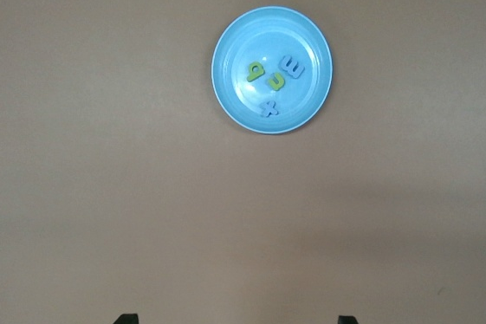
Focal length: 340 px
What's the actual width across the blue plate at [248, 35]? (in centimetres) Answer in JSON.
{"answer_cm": 20.0}
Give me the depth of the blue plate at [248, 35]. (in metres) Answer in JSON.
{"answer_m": 0.555}
